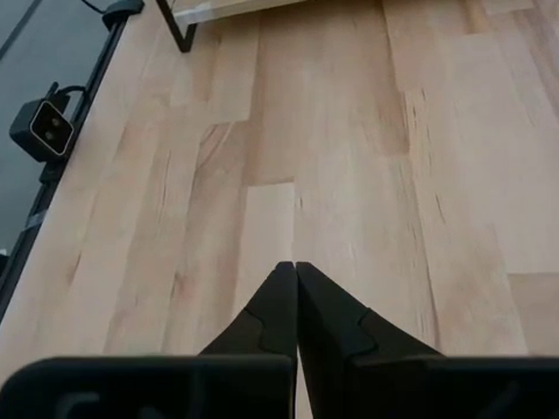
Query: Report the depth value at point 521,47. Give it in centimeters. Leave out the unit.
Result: 34.9
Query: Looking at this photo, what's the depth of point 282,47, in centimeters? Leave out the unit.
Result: 41.5
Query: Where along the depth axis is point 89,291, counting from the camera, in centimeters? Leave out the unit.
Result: 29.8
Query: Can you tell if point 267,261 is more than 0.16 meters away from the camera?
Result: yes
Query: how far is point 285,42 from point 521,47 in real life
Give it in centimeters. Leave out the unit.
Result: 22.5
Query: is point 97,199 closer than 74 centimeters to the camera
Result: yes
